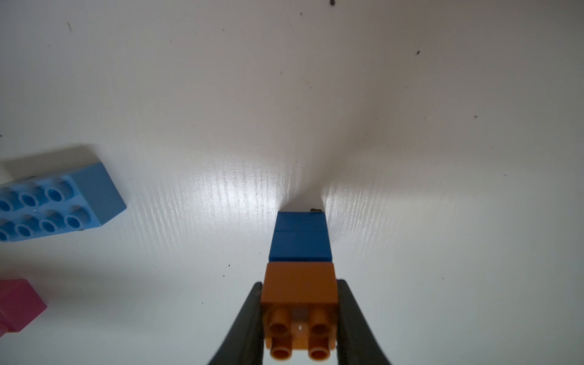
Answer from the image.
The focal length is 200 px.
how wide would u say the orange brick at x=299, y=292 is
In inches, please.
1.1 in
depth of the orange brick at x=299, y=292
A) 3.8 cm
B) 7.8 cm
B
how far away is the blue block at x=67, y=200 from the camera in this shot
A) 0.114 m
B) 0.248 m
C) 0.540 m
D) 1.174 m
A
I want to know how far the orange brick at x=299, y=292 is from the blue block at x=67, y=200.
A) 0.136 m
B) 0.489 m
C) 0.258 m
A
